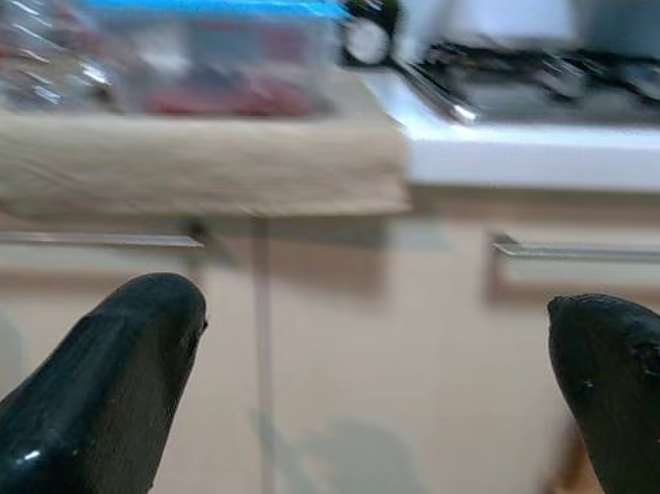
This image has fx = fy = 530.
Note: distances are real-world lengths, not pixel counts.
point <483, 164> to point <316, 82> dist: 138 millimeters
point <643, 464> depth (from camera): 72 millimeters
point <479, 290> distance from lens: 439 millimeters
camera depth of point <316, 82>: 396 millimeters
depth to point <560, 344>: 99 millimeters
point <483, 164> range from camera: 387 millimeters
